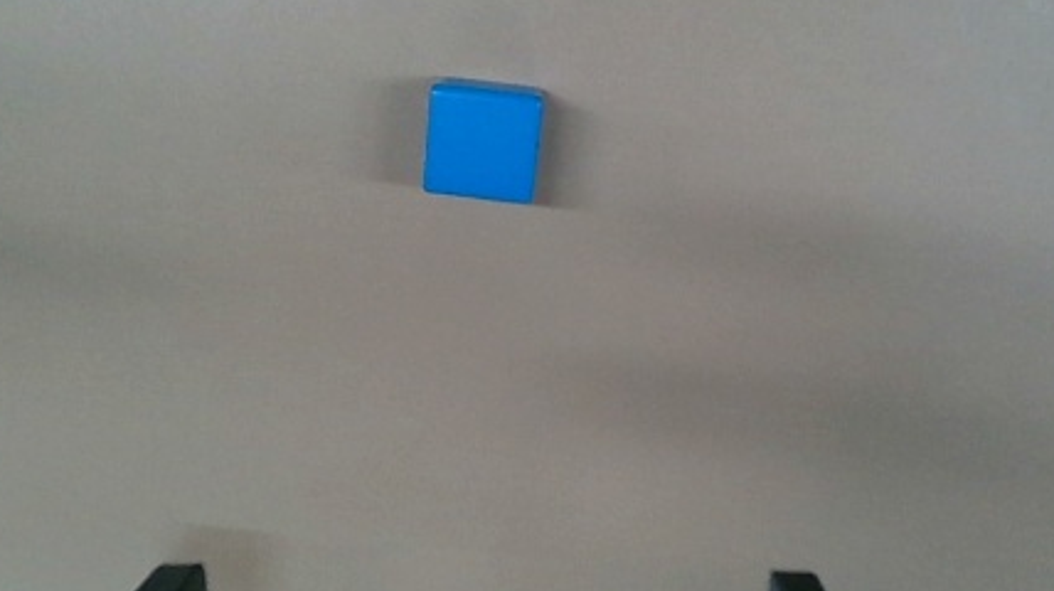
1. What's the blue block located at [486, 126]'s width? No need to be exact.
49 mm
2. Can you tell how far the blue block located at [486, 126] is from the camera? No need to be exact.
428 mm
